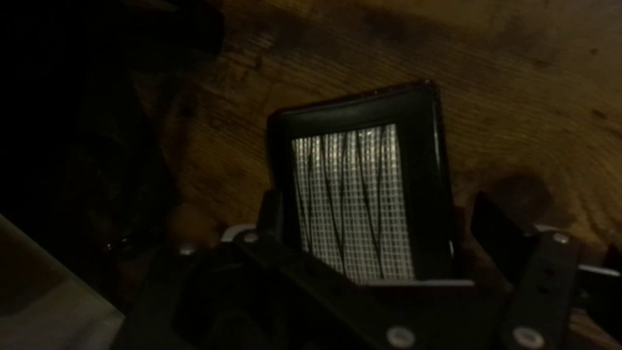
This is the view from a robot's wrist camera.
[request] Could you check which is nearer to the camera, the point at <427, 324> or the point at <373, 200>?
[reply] That would be the point at <427, 324>.
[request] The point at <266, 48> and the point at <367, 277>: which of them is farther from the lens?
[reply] Probably the point at <266, 48>.
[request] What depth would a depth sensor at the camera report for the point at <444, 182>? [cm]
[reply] It's roughly 16.6 centimeters from the lens.
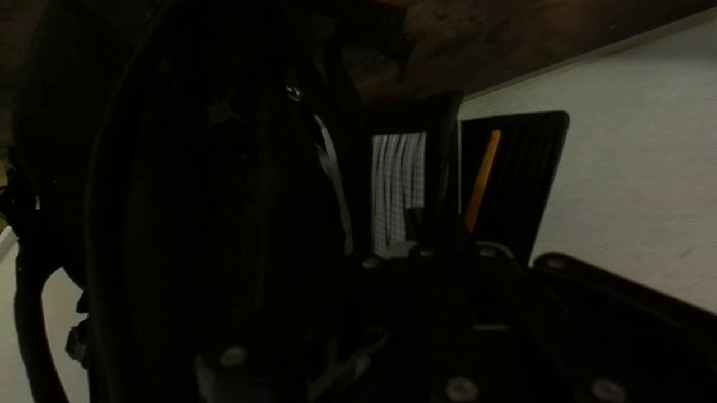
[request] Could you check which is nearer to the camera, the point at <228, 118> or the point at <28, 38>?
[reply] That would be the point at <228, 118>.
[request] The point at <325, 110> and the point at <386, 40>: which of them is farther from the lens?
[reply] Probably the point at <386, 40>.
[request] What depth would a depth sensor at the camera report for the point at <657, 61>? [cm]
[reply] It's roughly 38.9 centimeters from the lens.
